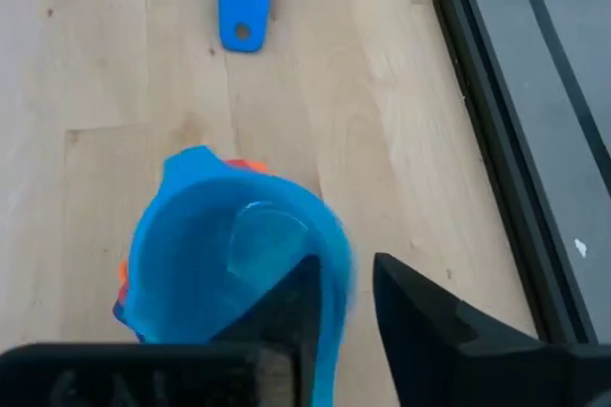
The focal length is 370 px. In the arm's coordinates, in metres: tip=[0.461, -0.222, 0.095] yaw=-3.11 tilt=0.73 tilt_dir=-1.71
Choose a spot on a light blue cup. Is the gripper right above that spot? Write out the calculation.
Light blue cup: at (233, 260)
Spot straight below the gripper: (302, 298)
Gap right in the picture ≈ -0.035 m
Gap up in the picture ≈ 0.012 m
Picture right, in the arm's axes = (cos(yaw), sin(yaw)) = (cos(-3.11), sin(-3.11)) = (-1.000, -0.032)
Picture up, in the arm's axes = (-sin(yaw), cos(yaw)) = (0.032, -1.000)
Move = gap right × picture right + gap up × picture up = -0.035 × (-1.000, -0.032) + 0.012 × (0.032, -1.000) = (0.035, -0.011) m
Target = tip + move = (0.461, -0.222) + (0.035, -0.011) = (0.496, -0.233) m
Distance to move = √(0.035² + (-0.011)²) = 0.037 m
Lined up (within 0.02 m)? 0.037 ≥ 0.02, so no
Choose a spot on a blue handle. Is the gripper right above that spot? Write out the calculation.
Blue handle: at (242, 23)
Spot straight below the gripper: (302, 298)
Gap right in the picture ≈ -0.041 m
Gap up in the picture ≈ 0.167 m
Picture right, in the arm's axes = (cos(yaw), sin(yaw)) = (cos(-3.11), sin(-3.11)) = (-1.000, -0.032)
Picture up, in the arm's axes = (-sin(yaw), cos(yaw)) = (0.032, -1.000)
Move = gap right × picture right + gap up × picture up = -0.041 × (-1.000, -0.032) + 0.167 × (0.032, -1.000) = (0.046, -0.166) m
Target = tip + move = (0.461, -0.222) + (0.046, -0.166) = (0.507, -0.388) m
Distance to move = √(0.046² + (-0.166)²) = 0.172 m
Lined up (within 0.02 m)? 0.172 ≥ 0.02, so no
